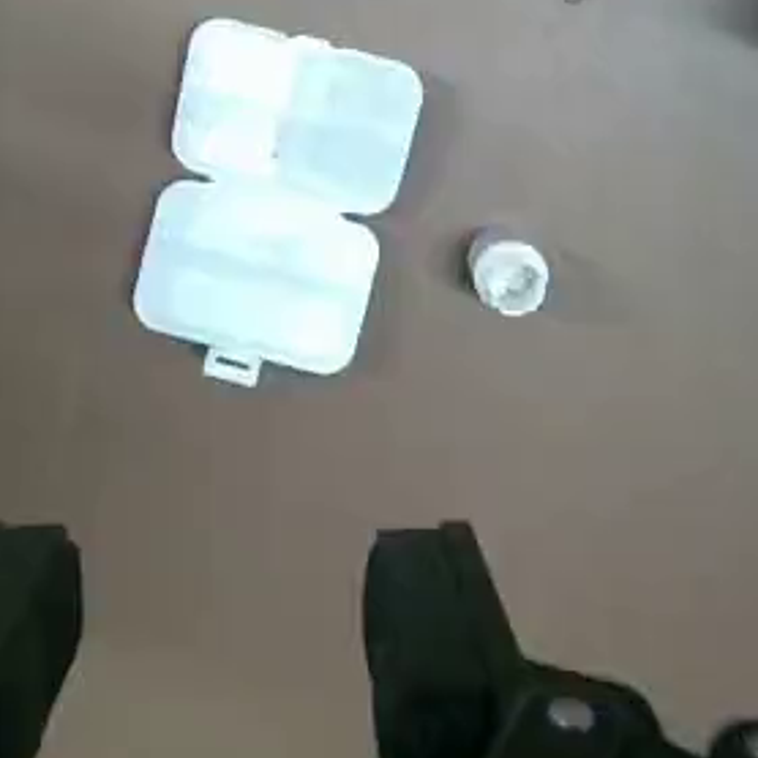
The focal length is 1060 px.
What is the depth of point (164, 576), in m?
0.567
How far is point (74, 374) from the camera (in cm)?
54.7
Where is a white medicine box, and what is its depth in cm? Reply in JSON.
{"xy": [295, 126], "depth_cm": 49.5}
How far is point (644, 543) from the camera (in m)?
0.542
